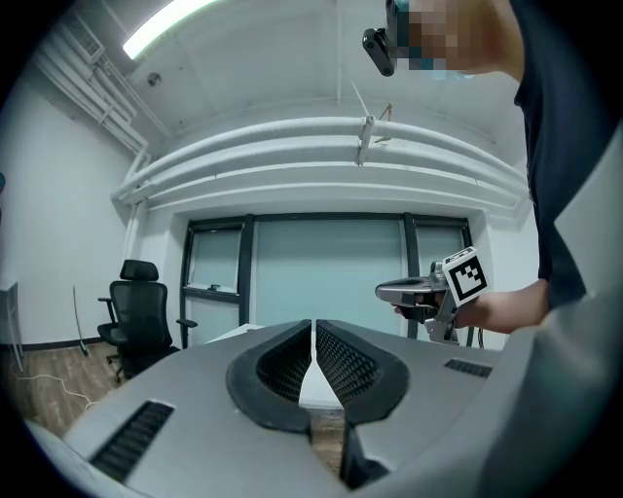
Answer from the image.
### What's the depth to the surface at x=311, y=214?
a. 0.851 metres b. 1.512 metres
b. 1.512 metres

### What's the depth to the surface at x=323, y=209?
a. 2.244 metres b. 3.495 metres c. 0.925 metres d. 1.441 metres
d. 1.441 metres

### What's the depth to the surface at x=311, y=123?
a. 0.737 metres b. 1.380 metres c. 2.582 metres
a. 0.737 metres

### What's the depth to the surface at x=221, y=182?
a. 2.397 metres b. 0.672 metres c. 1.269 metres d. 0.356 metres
c. 1.269 metres

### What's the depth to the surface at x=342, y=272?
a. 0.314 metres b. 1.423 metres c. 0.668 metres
b. 1.423 metres

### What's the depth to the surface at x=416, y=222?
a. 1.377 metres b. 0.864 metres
a. 1.377 metres

